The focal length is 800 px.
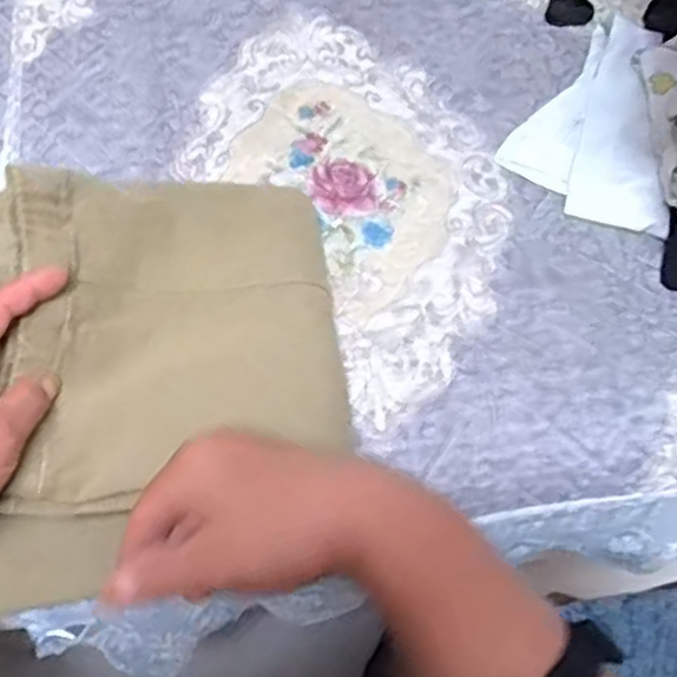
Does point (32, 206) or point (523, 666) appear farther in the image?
point (32, 206)

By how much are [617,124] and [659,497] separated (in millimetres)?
274

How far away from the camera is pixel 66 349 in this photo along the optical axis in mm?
444

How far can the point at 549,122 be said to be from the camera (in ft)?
2.00

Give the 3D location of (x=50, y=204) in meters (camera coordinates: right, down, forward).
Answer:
(-0.160, -0.074, 0.443)

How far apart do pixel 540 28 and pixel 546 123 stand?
111 mm

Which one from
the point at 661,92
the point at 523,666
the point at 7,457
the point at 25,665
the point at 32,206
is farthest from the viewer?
the point at 25,665

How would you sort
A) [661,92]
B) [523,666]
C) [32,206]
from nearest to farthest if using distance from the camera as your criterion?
[523,666] < [32,206] < [661,92]

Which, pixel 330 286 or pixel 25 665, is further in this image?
pixel 25 665

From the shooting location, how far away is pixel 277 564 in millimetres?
319

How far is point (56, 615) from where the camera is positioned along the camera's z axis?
19.79 inches

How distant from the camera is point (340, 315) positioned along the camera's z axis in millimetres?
532

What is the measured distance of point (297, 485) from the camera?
328mm

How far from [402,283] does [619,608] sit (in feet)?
0.78

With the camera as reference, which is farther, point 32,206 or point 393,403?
point 393,403

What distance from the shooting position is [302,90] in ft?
2.08

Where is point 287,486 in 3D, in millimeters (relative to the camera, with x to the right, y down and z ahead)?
(-21, 60, 329)

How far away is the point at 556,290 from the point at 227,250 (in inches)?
8.65

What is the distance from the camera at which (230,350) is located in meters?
0.47

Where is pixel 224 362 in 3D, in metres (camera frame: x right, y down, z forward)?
(-0.067, 0.014, 0.472)

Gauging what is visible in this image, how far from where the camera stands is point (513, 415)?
49.9 centimetres

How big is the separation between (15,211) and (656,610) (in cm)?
40.0

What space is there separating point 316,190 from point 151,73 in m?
0.18
